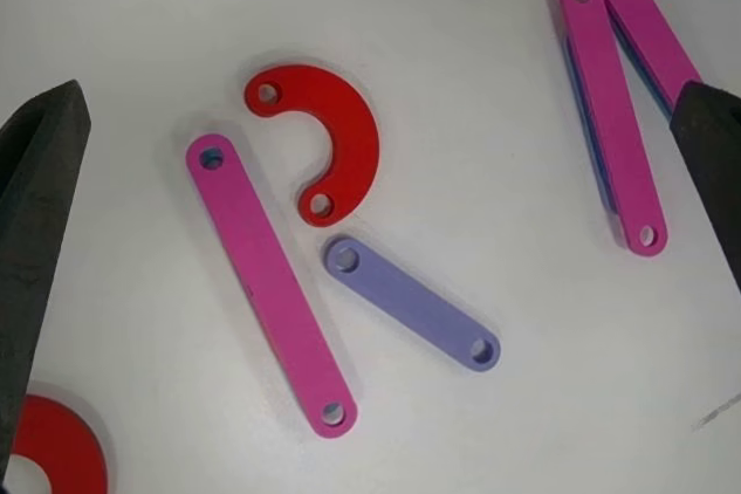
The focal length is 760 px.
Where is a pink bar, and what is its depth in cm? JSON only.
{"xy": [218, 171], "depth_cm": 29.6}
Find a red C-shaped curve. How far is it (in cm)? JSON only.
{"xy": [290, 87], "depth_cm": 31.1}
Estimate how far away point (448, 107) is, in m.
0.330
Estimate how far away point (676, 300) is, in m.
0.347
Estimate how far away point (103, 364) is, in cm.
29.2
